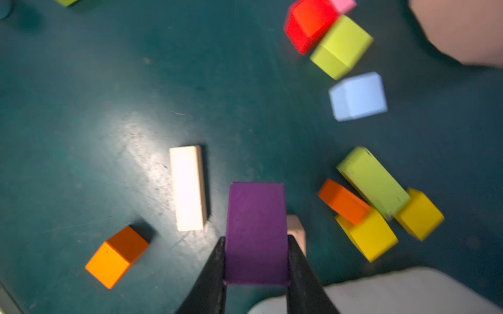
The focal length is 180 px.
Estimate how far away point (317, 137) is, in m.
0.18
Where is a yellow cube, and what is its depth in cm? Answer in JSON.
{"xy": [420, 217], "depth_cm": 16.3}
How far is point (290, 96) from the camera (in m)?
0.18
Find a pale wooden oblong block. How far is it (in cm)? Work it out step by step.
Position in the image: (186, 157)
Edge pixels: (173, 189), (204, 187)
Size in the image = sqrt((204 - 173)**2 + (189 - 187)**2) = 31 px
Physical size ~ 2.9 cm
Depth = focal length * physical size / size in the image = 180 * 2.9 / 31 = 16.8 cm
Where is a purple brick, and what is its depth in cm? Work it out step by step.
Position in the image: (255, 238)
Edge pixels: (226, 233), (286, 234)
Size in the image = sqrt((286 - 226)**2 + (234 - 233)**2) = 60 px
Physical size ~ 2.9 cm
Depth = focal length * physical size / size in the image = 180 * 2.9 / 60 = 8.7 cm
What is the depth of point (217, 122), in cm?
17.9
